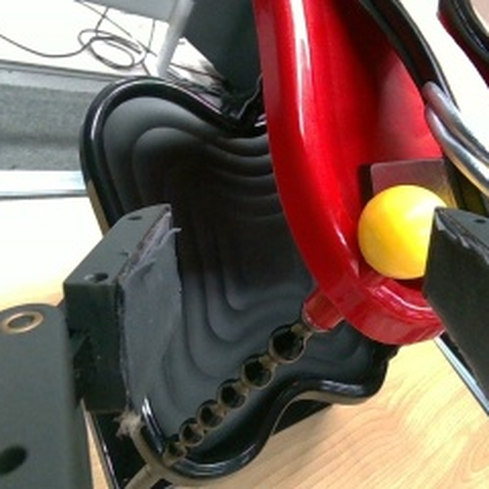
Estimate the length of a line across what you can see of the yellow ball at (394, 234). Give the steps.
Actual size ≈ 3.1 cm
Endpoints: (383, 273), (410, 185)
Apparent size = √((410 - 383)² + (273 - 185)²) = 92 px
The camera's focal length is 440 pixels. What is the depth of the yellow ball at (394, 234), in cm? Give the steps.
Distance = focal length · actual size / apparent size = 440 · 3.1 / 92 = 14.8 cm
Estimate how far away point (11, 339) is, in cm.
6.7
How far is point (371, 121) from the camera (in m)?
0.199
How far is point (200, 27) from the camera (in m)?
2.159
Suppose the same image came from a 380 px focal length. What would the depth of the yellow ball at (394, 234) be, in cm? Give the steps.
Distance = focal length · actual size / apparent size = 380 · 3.1 / 92 = 12.8 cm
